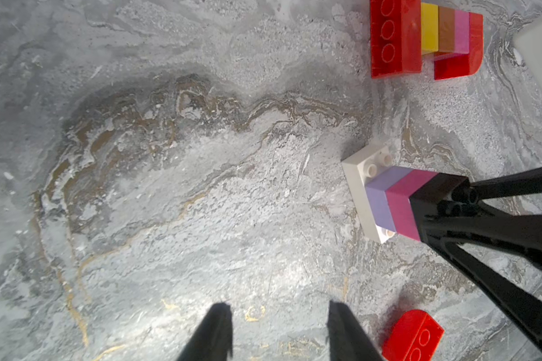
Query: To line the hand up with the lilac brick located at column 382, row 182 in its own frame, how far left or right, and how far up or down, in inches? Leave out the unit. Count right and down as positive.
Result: [2.8, 1.1]
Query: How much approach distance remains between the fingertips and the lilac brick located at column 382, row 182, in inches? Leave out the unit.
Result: 4.7
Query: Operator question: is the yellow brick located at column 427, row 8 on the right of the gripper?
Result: Yes
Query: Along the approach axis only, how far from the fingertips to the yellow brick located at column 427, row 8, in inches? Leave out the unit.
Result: 7.0
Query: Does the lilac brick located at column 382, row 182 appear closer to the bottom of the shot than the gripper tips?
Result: No
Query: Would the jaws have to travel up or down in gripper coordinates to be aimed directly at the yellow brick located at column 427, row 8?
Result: up
